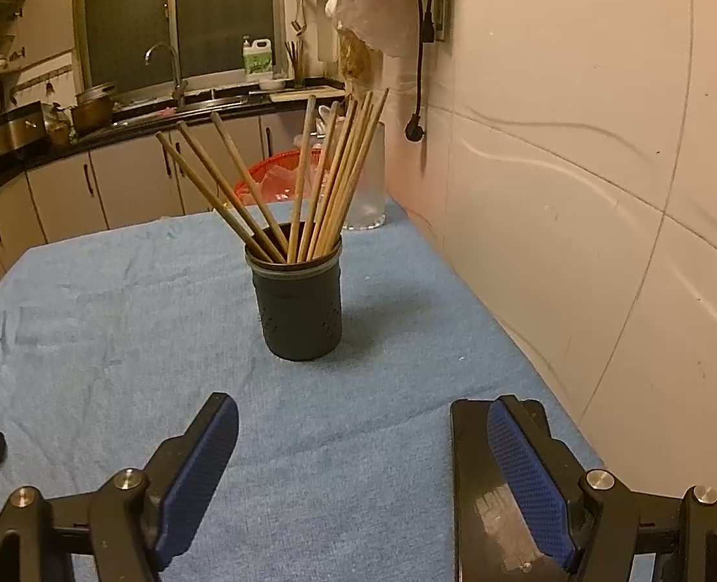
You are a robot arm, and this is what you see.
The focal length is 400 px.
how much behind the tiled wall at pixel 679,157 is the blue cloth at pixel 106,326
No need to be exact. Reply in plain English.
The blue cloth at pixel 106,326 sits deeper in the scene than the tiled wall at pixel 679,157, by 16 centimetres.

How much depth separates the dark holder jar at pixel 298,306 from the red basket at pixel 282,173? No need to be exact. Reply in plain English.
Relative to the camera, the red basket at pixel 282,173 is deeper than the dark holder jar at pixel 298,306 by 47 centimetres.

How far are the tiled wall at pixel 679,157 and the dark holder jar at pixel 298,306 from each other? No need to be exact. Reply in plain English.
The tiled wall at pixel 679,157 and the dark holder jar at pixel 298,306 are 34 centimetres apart.

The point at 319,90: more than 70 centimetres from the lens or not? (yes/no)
Yes

